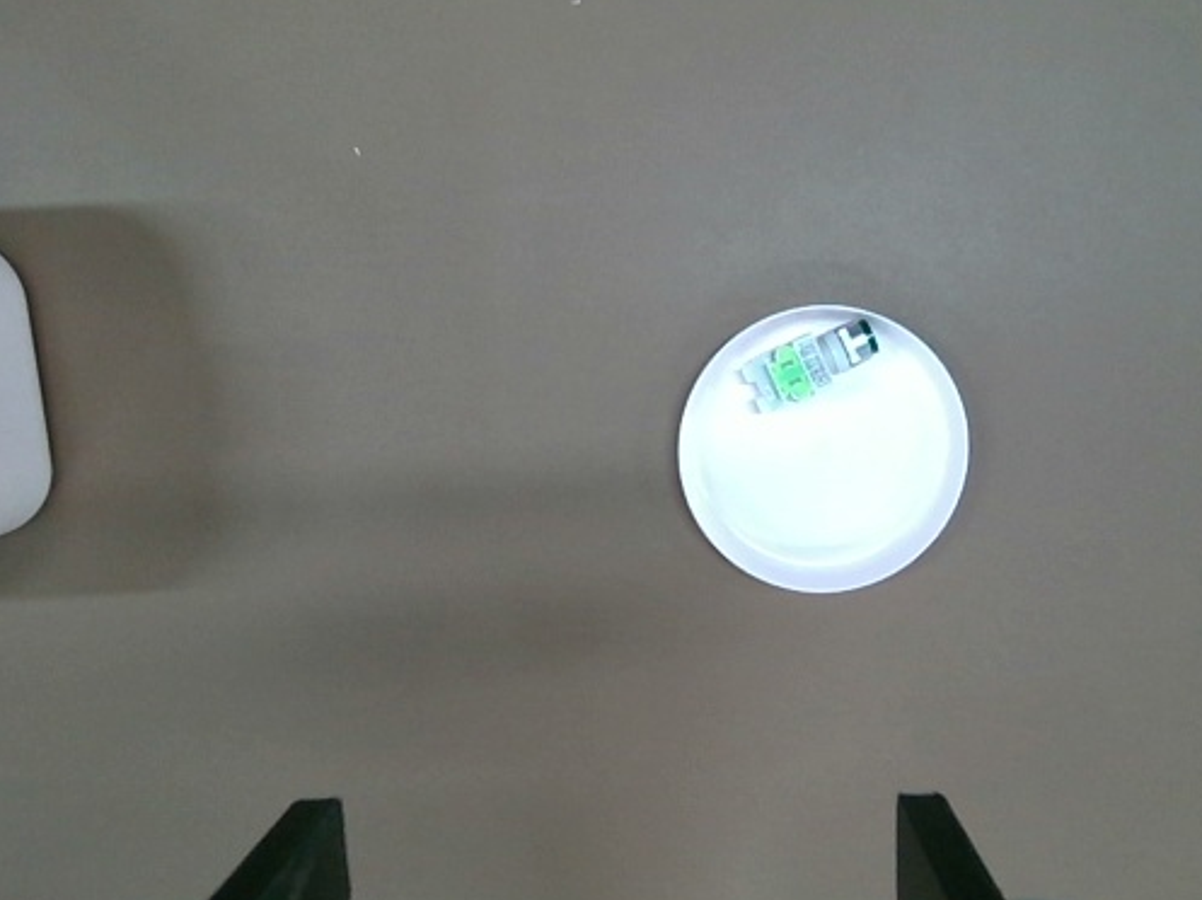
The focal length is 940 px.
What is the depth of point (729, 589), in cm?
62.7
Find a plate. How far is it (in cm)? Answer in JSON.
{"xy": [818, 482], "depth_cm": 61.3}
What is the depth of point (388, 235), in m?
0.600
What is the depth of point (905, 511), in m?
0.612
